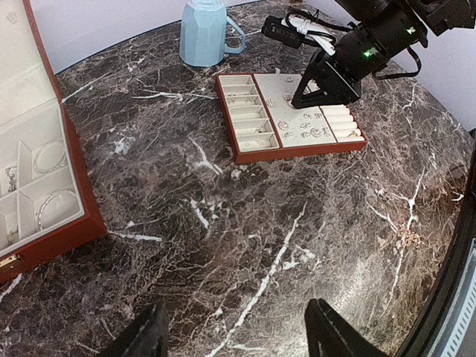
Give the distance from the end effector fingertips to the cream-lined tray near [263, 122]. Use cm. 28.9 centimeters
